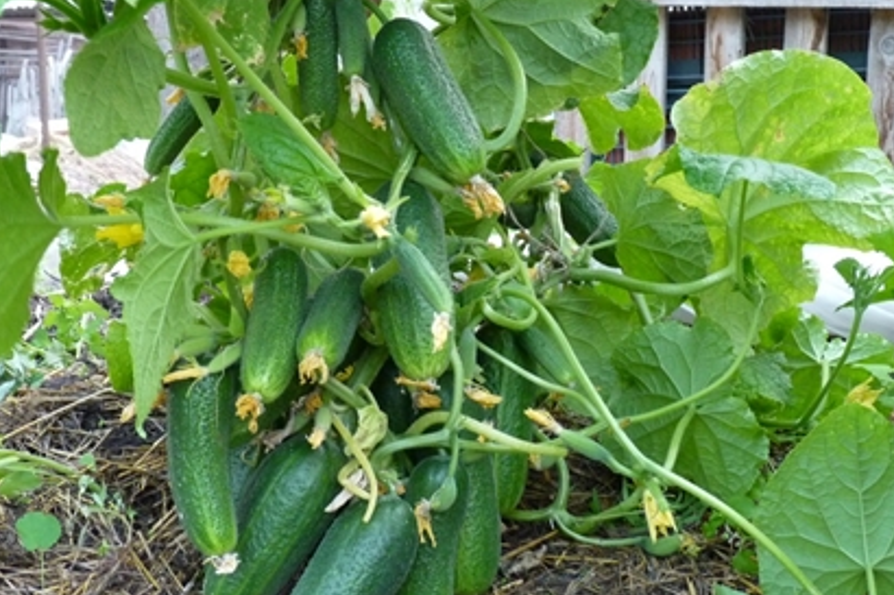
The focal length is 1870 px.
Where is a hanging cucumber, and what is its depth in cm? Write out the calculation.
Position in the image: (203, 460)
Edges: (199, 378), (208, 556)
Apparent span = sqrt((208 - 199)^2 + (556 - 378)^2) = 178 px
Physical span: about 10.9 cm
Distance = focal length * physical span / apparent span = 1870 * 10.9 / 178 = 114.5 cm
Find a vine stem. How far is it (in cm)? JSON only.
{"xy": [701, 491], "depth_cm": 110.3}
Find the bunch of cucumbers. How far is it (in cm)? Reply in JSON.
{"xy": [369, 369], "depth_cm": 118.8}
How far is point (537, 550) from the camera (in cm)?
127.1
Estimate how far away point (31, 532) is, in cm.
122.6
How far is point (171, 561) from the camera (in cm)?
124.0
